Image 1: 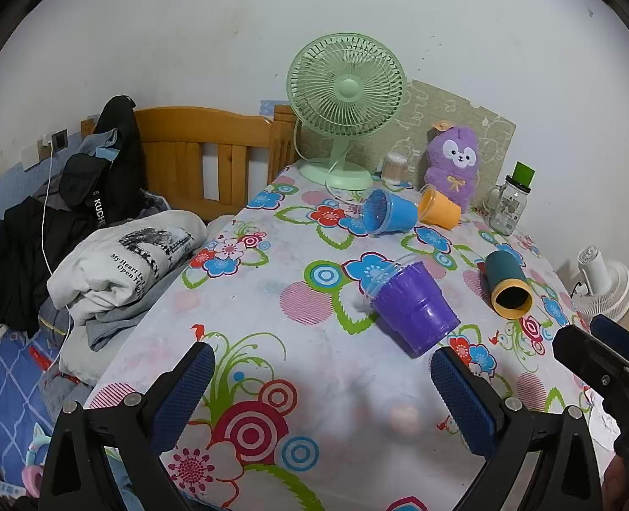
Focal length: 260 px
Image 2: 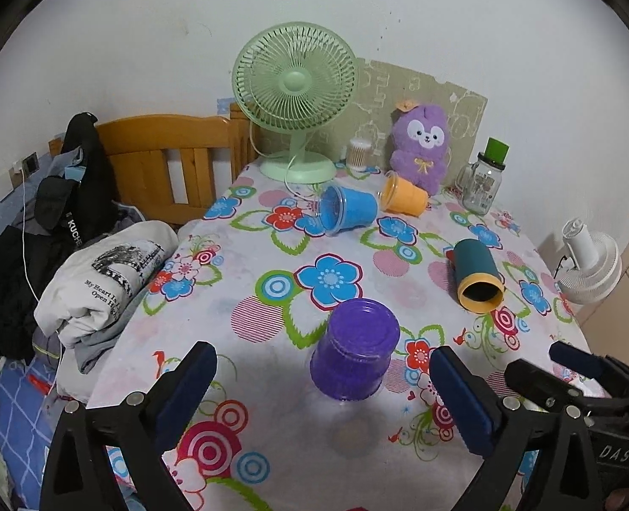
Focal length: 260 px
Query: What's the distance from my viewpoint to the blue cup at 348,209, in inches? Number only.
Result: 14.3
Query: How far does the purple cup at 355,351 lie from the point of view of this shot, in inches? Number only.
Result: 6.5
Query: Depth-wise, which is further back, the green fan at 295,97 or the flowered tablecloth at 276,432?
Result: green fan
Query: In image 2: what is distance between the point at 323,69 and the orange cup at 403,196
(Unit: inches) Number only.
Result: 10.5
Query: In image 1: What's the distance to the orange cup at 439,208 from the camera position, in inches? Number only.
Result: 17.2
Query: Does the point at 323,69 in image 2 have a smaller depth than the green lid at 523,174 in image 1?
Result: Yes
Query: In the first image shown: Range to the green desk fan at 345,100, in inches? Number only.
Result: 15.7
